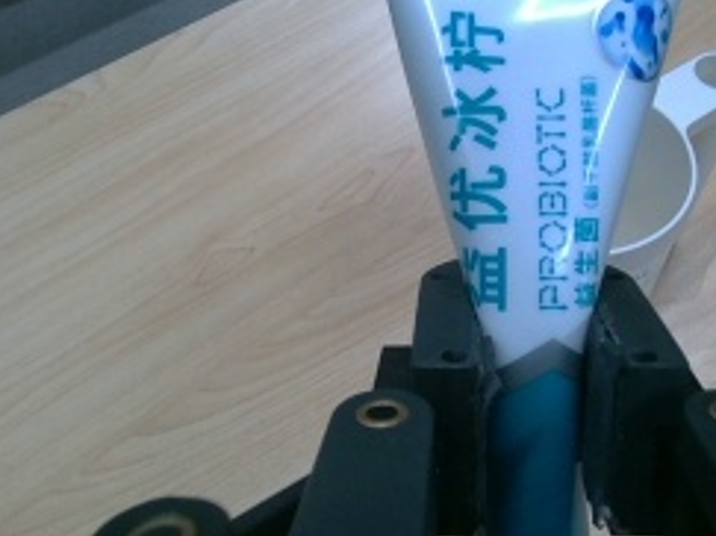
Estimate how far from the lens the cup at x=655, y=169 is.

22.5 centimetres.

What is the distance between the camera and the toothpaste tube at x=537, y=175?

8.2 centimetres.

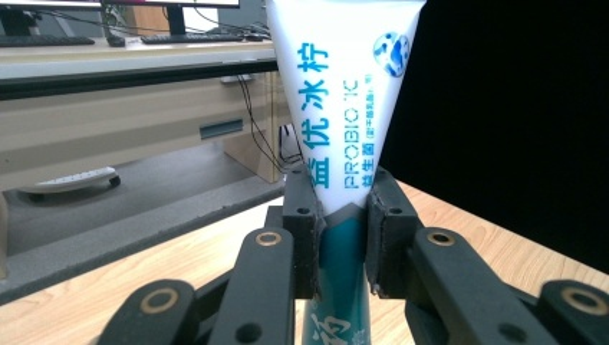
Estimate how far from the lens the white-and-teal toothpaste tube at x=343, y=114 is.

8.2 centimetres.

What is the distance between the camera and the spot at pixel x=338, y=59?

7.9 centimetres.

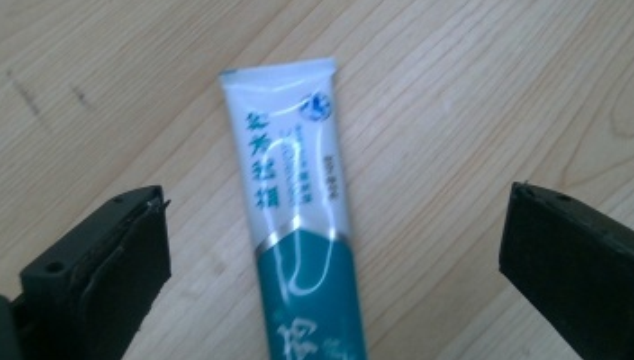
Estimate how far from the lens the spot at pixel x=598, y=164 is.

15.0 centimetres.

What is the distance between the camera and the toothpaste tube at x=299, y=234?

13.5 centimetres.

